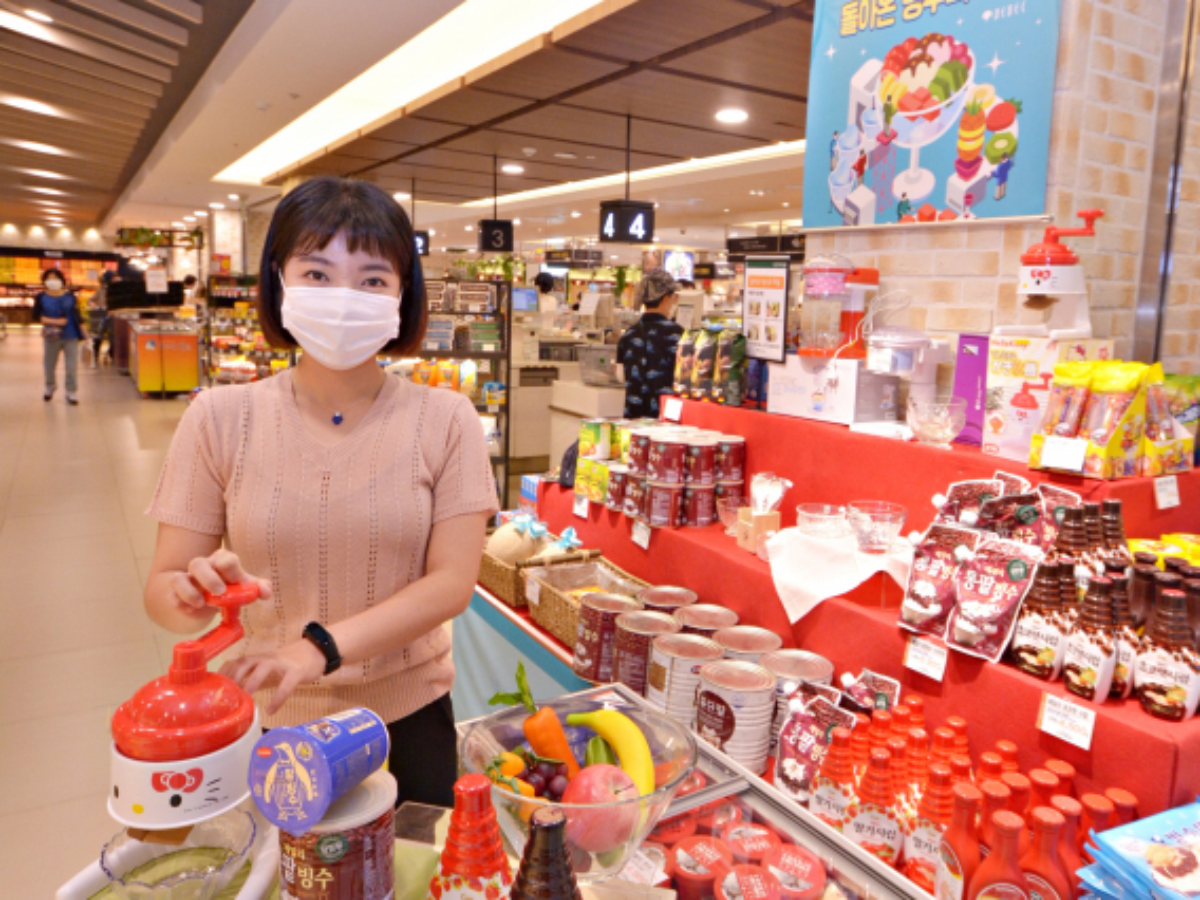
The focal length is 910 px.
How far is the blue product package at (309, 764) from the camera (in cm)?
92.3
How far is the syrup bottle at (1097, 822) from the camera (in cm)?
166.8
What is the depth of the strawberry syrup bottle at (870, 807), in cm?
183.1
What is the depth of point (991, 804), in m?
1.729
